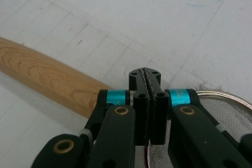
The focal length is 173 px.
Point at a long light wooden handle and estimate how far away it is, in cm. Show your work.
Pixel: (37, 74)
Opposite edges: (28, 86), (44, 55)
Apparent span = sqrt((44 - 28)**2 + (86 - 55)**2) = 35 px
Real span ~ 2.4 cm
Depth = focal length * real span / apparent span = 173 * 2.4 / 35 = 11.9 cm
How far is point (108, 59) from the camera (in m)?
0.12
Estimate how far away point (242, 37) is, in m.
0.13
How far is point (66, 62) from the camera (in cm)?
12.6
